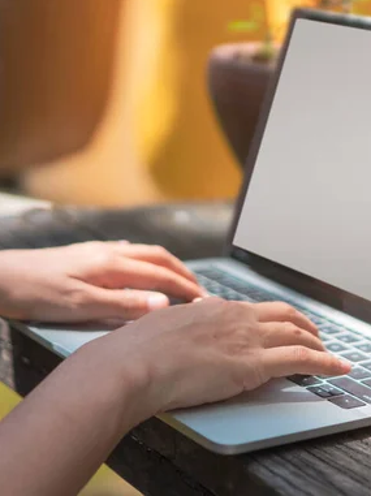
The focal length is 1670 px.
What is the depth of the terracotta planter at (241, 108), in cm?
132.1
